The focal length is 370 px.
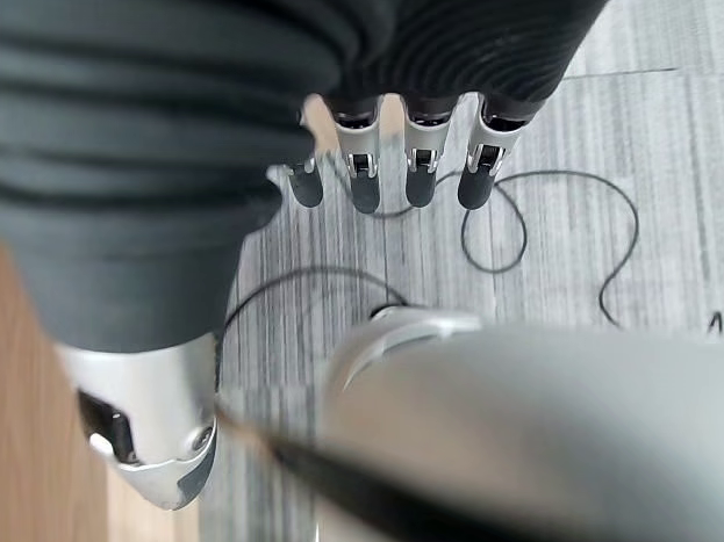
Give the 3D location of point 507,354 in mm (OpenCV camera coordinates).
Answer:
(69, 40, 176)

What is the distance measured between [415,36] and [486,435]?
4.82 inches

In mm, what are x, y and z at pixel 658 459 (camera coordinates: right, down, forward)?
(99, 63, 124)

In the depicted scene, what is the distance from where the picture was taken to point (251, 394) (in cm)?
62.5

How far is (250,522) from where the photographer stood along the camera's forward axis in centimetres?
59.8

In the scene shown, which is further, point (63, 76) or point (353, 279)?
point (353, 279)

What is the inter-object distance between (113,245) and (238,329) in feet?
2.109

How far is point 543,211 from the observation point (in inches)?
24.03

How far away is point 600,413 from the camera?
0.140 metres

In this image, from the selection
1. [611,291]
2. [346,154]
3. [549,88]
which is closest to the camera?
[549,88]

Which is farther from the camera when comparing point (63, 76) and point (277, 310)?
point (277, 310)

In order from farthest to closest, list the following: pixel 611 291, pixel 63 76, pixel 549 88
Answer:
1. pixel 611 291
2. pixel 549 88
3. pixel 63 76

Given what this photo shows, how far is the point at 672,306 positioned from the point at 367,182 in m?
0.615

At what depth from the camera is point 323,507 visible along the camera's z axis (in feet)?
0.339

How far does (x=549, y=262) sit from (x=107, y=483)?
31.10 inches

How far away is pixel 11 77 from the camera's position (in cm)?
3.3

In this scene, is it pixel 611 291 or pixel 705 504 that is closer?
pixel 705 504

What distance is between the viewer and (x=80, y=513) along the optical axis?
1.811 ft

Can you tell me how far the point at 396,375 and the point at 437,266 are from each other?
0.502 m

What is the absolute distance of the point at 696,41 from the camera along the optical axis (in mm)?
611

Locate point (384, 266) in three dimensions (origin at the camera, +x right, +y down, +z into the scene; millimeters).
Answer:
(37, -7, 628)

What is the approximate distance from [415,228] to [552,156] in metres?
0.245

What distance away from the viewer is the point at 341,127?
0.115 meters
